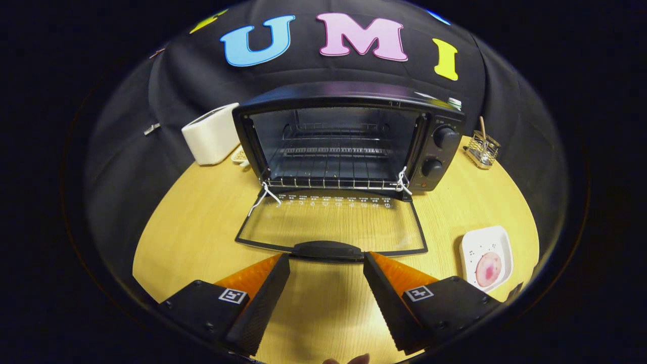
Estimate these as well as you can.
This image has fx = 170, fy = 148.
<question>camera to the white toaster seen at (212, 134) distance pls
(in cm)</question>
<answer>35.0cm.</answer>
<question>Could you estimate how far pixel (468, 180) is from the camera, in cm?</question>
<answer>31.2cm.</answer>
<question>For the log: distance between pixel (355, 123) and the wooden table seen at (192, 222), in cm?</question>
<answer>48.2cm.</answer>
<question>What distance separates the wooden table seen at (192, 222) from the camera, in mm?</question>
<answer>259mm.</answer>
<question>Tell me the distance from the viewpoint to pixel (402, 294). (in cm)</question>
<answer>7.0cm.</answer>
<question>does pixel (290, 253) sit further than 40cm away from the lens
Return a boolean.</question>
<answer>False</answer>
